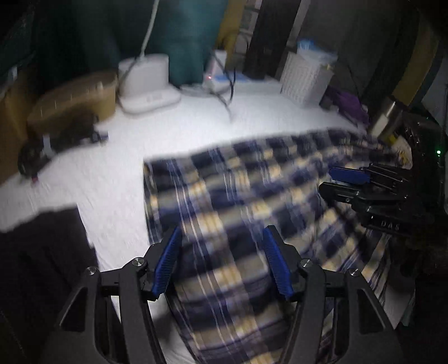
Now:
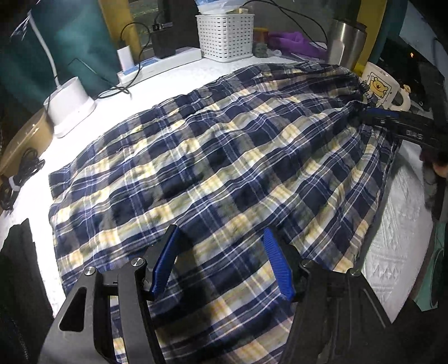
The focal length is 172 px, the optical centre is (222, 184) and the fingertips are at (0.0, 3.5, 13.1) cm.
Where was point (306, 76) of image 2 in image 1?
[370, 150]
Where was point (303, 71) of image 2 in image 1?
[368, 145]
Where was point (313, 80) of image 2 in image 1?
[372, 153]
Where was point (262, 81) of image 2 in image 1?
[344, 145]
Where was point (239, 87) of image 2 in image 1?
[332, 146]
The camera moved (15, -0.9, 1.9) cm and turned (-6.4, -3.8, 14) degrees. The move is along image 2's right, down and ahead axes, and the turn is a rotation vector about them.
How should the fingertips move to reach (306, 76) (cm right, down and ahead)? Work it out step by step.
Match in image 1: (370, 150)
Lens distortion: too large to triangulate
Estimated depth ≈ 18.3 cm
Right of the camera ≈ 11.7 cm
Down from the camera ≈ -15.1 cm
From the fingertips = (right, down, depth) − fingertips = (11.7, -15.1, 18.3) − (0.0, 3.5, 13.1) = (11.7, -18.6, 5.2) cm
Between the fingers? no
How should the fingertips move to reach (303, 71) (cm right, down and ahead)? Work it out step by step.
Match in image 1: (368, 145)
Lens distortion: too large to triangulate
Estimated depth ≈ 18.3 cm
Right of the camera ≈ 11.2 cm
Down from the camera ≈ -15.8 cm
From the fingertips = (right, down, depth) − fingertips = (11.2, -15.8, 18.3) − (0.0, 3.5, 13.1) = (11.2, -19.3, 5.2) cm
Between the fingers? no
